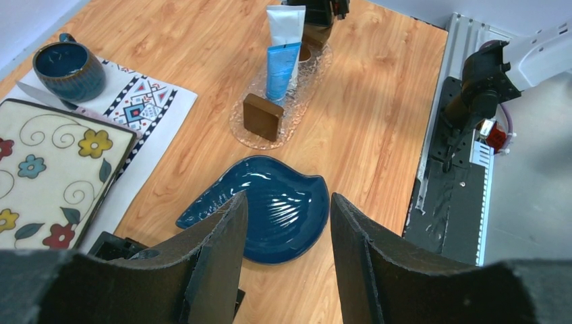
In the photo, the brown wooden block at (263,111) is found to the left of the gripper.
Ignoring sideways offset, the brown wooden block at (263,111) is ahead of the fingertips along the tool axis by twenty-five centimetres.
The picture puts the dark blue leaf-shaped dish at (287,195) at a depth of forty-three centimetres.
